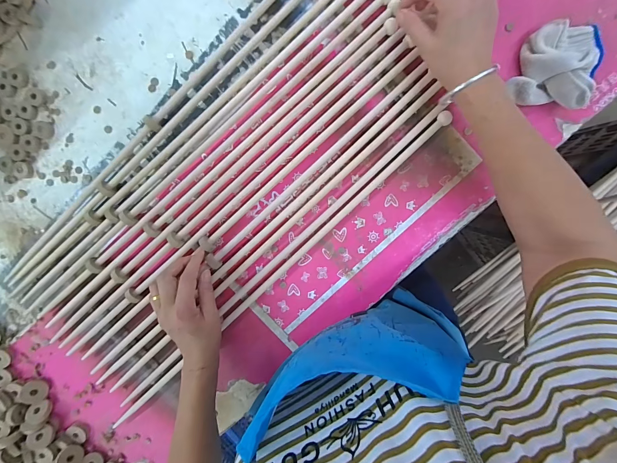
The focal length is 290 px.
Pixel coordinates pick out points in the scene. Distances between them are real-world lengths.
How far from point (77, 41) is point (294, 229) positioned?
0.416 m

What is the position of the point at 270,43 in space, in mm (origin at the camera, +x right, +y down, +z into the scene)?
(-53, -263, 399)

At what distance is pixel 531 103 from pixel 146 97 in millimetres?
537

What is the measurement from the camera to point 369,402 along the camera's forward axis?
0.256m

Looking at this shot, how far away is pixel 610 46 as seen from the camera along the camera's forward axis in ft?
1.231

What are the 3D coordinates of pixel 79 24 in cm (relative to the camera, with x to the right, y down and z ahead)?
(-32.9, -29.8, 41.0)

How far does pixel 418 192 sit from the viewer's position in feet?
1.364

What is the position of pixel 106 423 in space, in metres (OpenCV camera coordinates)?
(-0.350, 0.333, 0.495)

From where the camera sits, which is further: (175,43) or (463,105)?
(175,43)

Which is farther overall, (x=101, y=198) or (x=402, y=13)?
(x=101, y=198)

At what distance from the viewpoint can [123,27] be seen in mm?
409

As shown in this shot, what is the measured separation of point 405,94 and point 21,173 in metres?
0.587

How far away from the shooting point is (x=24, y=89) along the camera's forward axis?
1.379 ft

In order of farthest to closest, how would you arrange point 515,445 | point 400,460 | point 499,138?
1. point 499,138
2. point 400,460
3. point 515,445

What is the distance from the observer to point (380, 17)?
37.9cm

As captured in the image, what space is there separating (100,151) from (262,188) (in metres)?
0.252

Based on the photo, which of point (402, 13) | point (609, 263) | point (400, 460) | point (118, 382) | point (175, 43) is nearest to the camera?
point (400, 460)

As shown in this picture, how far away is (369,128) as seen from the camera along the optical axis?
0.405m

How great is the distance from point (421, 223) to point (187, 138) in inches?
14.49

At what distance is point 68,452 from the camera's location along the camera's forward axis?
0.477m

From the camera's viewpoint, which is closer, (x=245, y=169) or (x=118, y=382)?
(x=245, y=169)

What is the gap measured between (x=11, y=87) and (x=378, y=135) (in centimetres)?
53.9

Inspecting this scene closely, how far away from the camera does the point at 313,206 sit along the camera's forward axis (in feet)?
1.400
